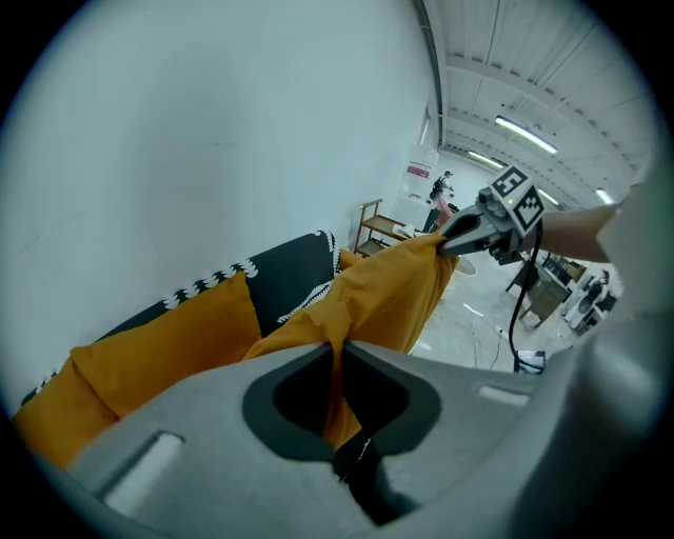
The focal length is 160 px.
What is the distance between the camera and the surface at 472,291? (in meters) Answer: 1.790 meters
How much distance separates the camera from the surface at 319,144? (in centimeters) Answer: 58.4 centimeters
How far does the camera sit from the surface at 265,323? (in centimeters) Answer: 58.7 centimeters
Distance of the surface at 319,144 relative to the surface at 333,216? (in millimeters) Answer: 405 millimeters
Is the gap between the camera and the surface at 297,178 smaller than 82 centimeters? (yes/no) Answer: yes
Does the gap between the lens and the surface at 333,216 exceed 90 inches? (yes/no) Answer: no
